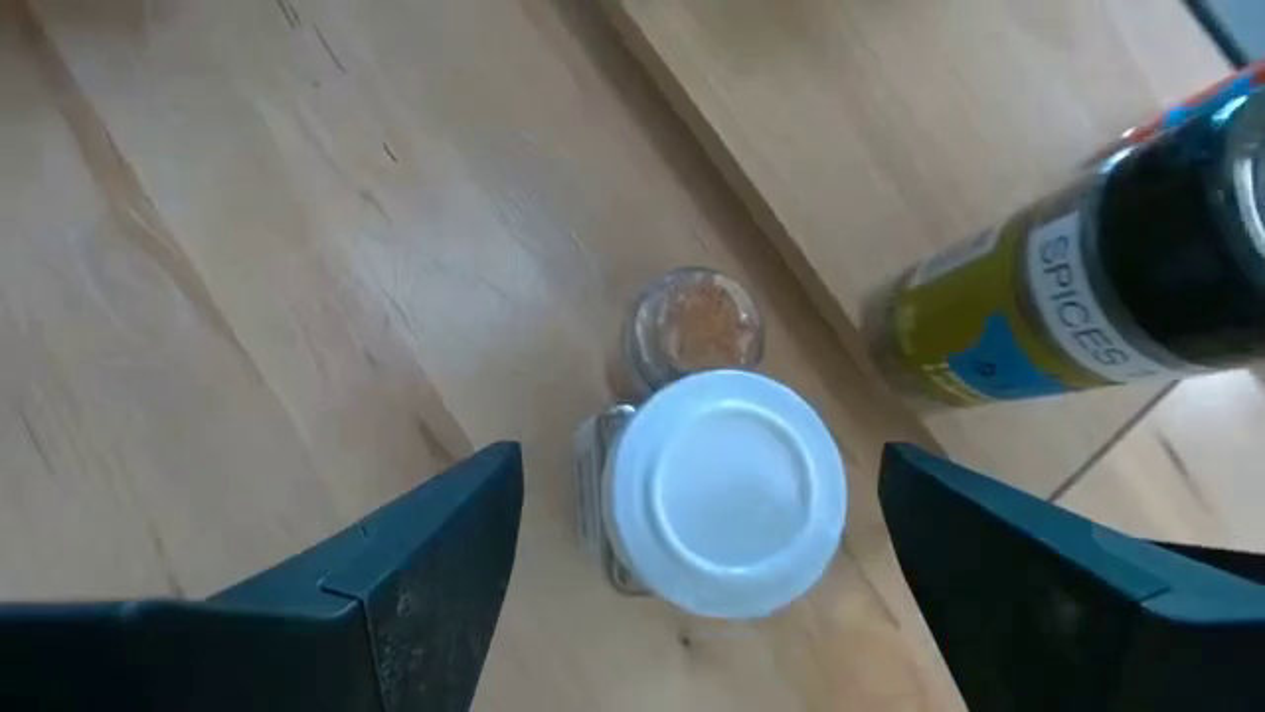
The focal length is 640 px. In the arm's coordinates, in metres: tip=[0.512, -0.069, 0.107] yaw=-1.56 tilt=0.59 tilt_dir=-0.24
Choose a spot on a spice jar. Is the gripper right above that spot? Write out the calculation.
Spice jar: at (692, 333)
Where the gripper would land: (698, 467)
Offset right in the picture ≈ 0.010 m
Offset up in the picture ≈ 0.037 m
Picture right, in the arm's axes = (cos(yaw), sin(yaw)) = (cos(-1.56), sin(-1.56)) = (0.011, -1.000)
Picture up, in the arm's axes = (-sin(yaw), cos(yaw)) = (1.000, 0.011)
Move = offset right × picture right + offset up × picture up = 0.010 × (0.011, -1.000) + 0.037 × (1.000, 0.011) = (0.037, -0.010) m
New position = tip + move = (0.512, -0.069) + (0.037, -0.010) = (0.549, -0.079) m
Length of the move = √(0.037² + (-0.010)²) = 0.038 m
Lined up (within 0.02 m)? 0.038 ≥ 0.02, so no
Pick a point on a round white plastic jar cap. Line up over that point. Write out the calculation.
Round white plastic jar cap: at (726, 485)
Where the gripper would land: (698, 467)
Offset right in the picture ≈ 0.005 m
Offset up in the picture ≈ -0.003 m
Picture right, in the arm's axes = (cos(yaw), sin(yaw)) = (cos(-1.56), sin(-1.56)) = (0.011, -1.000)
Picture up, in the arm's axes = (-sin(yaw), cos(yaw)) = (1.000, 0.011)
Move = offset right × picture right + offset up × picture up = 0.005 × (0.011, -1.000) + (-0.003) × (1.000, 0.011) = (-0.003, -0.005) m
New position = tip + move = (0.512, -0.069) + (-0.003, -0.005) = (0.509, -0.074) m
Length of the move = √((-0.003)² + (-0.005)²) = 0.006 m
Lined up already (within 0.02 m)? 0.006 < 0.02, so yes
